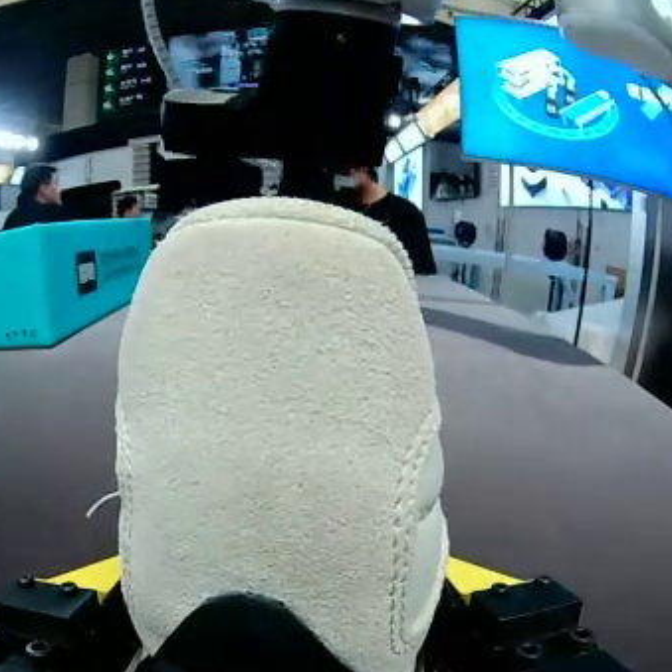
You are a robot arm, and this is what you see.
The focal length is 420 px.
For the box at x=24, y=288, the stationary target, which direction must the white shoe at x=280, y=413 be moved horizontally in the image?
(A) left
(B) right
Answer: (A)
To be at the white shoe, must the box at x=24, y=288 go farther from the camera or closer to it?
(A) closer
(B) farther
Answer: (A)
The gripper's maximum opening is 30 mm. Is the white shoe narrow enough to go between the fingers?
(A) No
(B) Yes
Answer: (A)
